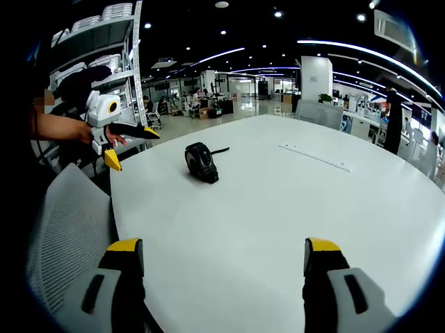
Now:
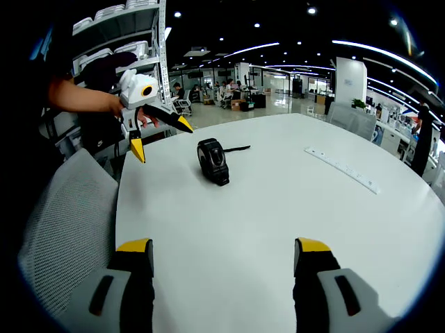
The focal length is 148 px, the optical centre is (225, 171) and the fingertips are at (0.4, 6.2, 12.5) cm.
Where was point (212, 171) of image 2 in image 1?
[203, 171]
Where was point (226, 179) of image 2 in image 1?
[216, 177]
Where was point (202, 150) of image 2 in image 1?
[191, 154]
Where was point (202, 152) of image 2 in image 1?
[191, 156]
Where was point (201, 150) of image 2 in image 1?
[191, 154]
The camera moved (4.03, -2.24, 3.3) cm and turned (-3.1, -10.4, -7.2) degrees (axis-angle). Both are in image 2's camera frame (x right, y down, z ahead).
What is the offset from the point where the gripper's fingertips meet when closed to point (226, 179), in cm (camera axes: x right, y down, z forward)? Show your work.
Same point in image 1: (216, 177)
Lens distortion: small
Without the rotation = (216, 177) rotated by (3.1, 10.4, 7.2) degrees = (243, 170)
Parallax in x = 243 - 226 = 17 px
Pixels from centre = 243 - 225 = 18 px
Depth = (focal length * move right - pixels from centre * move ahead) / parallax = (148 * 4.03 - 18 * 3.3) / 17 = (596.44 - 59.4) / 17 = 537.04 / 17 = 31.6 cm
Right of the camera = (x - centre x) * depth / focal length = (226 - 225) * 31.6 / 148 = 0.2 cm
Down from the camera = (y - centre y) * depth / focal length = (179 - 171) * 31.6 / 148 = 1.7 cm
From the fingertips = (right, down, depth) - fingertips = (0.2, 1.7, 31.6) - (0.4, 6.2, 12.5) = (-0.2, -4.5, 19.1) cm
Is that point where the fingertips would close? no
